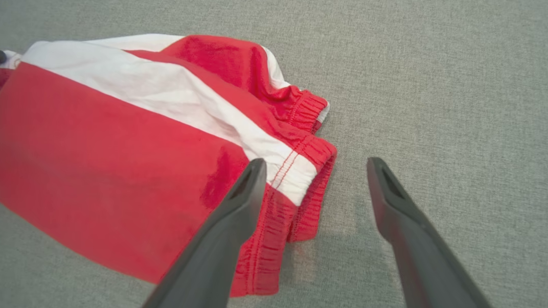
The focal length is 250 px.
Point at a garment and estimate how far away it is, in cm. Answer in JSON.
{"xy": [106, 155], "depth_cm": 15.4}
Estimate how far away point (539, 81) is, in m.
0.201
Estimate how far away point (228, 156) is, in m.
0.148
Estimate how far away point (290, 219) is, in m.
0.133
